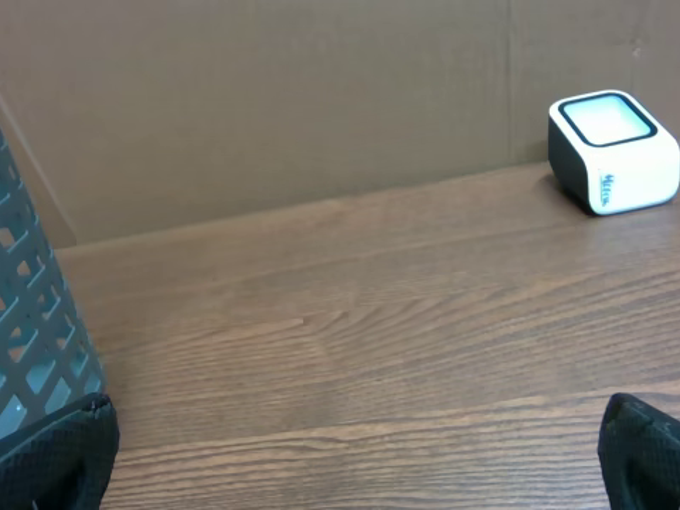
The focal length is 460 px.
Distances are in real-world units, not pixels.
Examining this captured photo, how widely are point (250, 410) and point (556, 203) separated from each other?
379 mm

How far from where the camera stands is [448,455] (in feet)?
0.874

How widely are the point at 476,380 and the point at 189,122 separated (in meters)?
0.500

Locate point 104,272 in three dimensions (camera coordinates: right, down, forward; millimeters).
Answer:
(-295, 22, 580)

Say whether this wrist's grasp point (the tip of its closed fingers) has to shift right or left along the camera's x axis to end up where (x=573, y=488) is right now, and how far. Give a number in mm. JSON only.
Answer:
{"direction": "right", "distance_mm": 120}

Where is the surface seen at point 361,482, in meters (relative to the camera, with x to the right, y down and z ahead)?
(0.013, 0.131, 0.263)

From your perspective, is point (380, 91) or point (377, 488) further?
point (380, 91)

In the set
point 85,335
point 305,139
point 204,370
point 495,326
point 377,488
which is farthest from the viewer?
point 305,139

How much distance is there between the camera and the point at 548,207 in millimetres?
486

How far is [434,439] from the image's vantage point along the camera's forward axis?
0.278 m

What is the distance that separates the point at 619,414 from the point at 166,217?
687 mm

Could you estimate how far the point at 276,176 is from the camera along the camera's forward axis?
0.643 metres

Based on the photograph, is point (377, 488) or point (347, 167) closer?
point (377, 488)

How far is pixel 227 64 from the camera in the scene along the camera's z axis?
575 mm

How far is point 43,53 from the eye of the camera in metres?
0.588

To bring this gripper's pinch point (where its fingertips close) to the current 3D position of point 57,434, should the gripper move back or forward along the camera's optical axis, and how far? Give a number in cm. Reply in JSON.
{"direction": "back", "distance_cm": 2.1}

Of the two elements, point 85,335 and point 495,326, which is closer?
point 85,335

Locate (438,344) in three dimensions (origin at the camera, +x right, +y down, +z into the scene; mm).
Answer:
(75, 68, 347)

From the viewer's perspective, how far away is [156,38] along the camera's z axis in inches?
22.35

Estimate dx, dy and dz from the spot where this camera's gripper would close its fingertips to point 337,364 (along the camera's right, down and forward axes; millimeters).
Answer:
(-3, 50, 256)

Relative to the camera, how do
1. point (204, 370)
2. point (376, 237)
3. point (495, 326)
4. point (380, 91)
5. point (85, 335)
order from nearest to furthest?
1. point (85, 335)
2. point (495, 326)
3. point (204, 370)
4. point (376, 237)
5. point (380, 91)

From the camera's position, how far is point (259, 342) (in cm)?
39.3

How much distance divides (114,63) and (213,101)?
131 millimetres

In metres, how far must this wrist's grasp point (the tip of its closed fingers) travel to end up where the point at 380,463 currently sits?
0.199

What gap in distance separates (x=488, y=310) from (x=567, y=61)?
0.360 metres

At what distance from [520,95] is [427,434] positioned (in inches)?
17.75

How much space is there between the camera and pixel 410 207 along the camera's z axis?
1.823 ft
